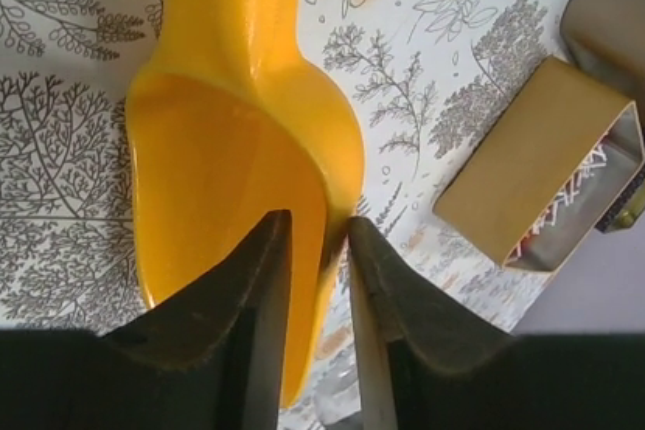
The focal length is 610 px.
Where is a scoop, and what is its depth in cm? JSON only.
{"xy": [244, 132], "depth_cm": 15.5}
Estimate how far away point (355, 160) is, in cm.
14.5
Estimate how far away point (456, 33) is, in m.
0.251
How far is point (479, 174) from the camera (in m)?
0.342
